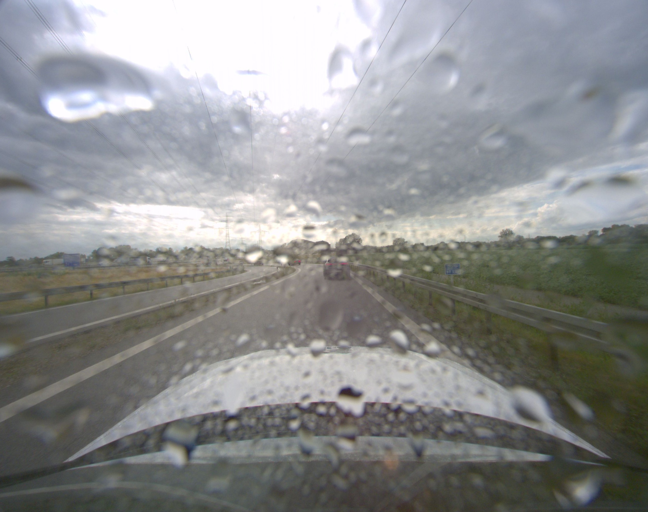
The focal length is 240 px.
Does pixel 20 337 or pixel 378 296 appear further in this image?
pixel 378 296

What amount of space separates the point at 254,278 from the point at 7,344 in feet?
52.6

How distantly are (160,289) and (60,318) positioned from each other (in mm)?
8977

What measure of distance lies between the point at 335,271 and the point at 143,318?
1033 centimetres

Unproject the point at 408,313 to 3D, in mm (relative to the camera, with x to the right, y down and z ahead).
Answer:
(2062, 1498, 6254)

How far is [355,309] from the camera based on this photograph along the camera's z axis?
22.4 ft

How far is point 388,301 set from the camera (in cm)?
781

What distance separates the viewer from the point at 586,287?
1706cm

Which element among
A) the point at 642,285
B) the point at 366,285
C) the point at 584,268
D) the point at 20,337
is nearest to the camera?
the point at 20,337

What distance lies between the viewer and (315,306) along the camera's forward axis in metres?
7.34

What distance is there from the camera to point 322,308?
6.94 meters

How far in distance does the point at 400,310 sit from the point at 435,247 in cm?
246

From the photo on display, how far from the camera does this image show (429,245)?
7.72m

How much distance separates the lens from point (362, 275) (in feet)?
61.3

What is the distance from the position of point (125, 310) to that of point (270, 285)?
6.26 meters

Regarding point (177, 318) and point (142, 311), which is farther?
point (142, 311)

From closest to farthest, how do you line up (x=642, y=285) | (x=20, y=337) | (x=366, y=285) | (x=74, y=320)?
1. (x=20, y=337)
2. (x=74, y=320)
3. (x=366, y=285)
4. (x=642, y=285)

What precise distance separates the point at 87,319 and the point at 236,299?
4.01 m

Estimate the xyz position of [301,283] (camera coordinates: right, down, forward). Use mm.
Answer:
(-1538, 1650, 13998)

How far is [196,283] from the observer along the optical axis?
20722mm

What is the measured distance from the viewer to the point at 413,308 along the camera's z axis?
708 cm

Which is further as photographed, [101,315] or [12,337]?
[101,315]

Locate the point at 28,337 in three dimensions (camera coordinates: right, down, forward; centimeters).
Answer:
(-658, 179, 531)
